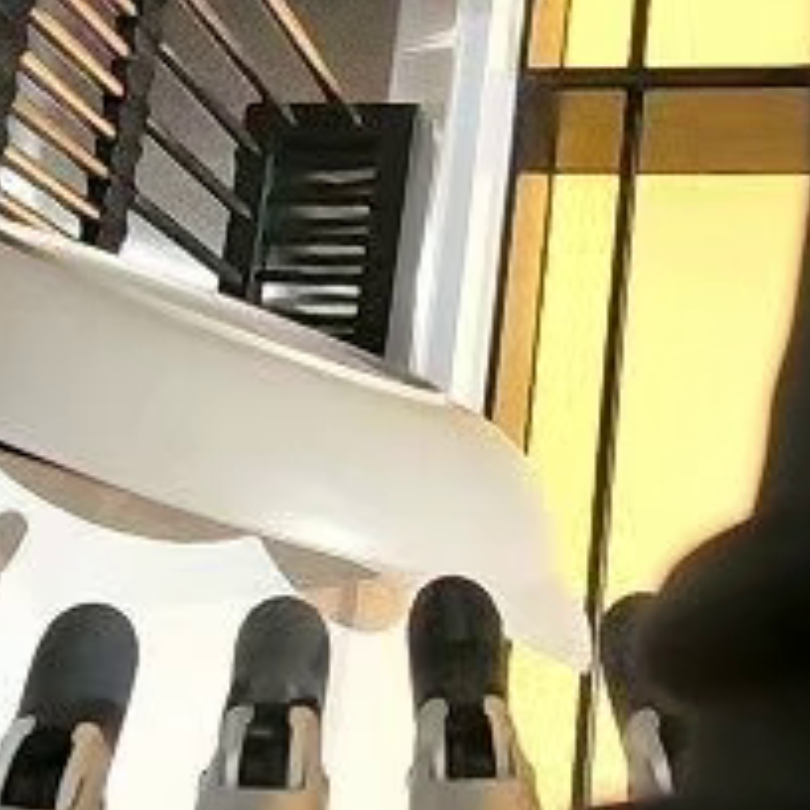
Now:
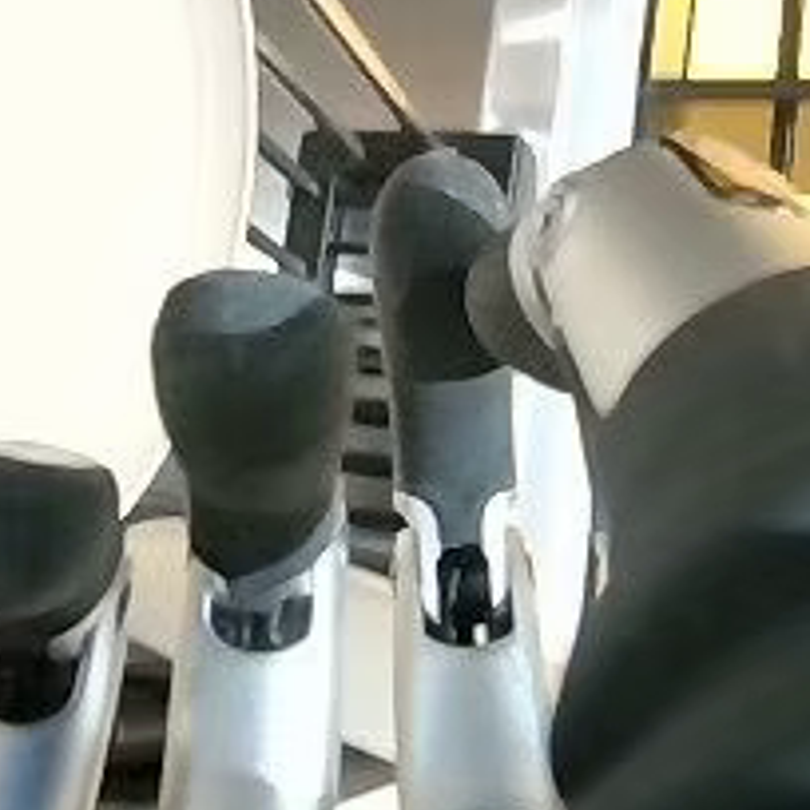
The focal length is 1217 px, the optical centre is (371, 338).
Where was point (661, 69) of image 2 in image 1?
[538, 59]
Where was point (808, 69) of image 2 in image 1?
[654, 60]
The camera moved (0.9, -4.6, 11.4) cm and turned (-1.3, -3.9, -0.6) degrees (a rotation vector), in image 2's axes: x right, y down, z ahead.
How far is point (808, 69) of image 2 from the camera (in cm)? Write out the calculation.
Match in image 1: (654, 60)
Lens distortion: small
With the camera's turn undone = (654, 60) rotated by (1.3, 3.9, 0.6) degrees = (748, 29)
Parallax in x = 748 − 808 = -60 px
Pixels from centre = 748 − 371 = 377 px
Depth = (focal length × move right − pixels from centre × move ahead) ÷ parallax = (1217 × 0.9 − 377 × 11.4) ÷ (-60) = (1095.3 − 4297.8) ÷ (-60) = -3202.5 ÷ (-60) = 53.4 cm
